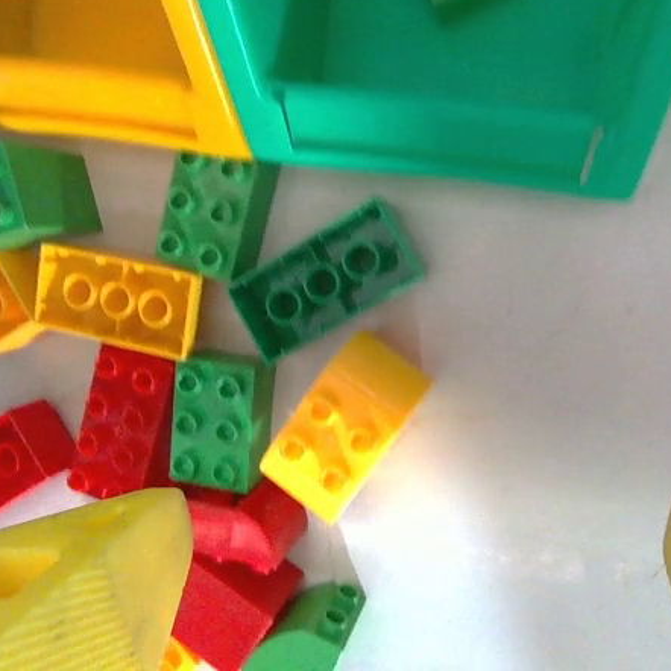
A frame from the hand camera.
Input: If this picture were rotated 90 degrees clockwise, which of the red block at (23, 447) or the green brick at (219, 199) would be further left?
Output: The red block
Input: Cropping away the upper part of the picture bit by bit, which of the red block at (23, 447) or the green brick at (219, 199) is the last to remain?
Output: The red block
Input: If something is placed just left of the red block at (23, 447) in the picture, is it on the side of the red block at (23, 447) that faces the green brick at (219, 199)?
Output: No
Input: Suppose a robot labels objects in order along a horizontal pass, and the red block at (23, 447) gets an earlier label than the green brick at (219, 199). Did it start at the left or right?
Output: Left
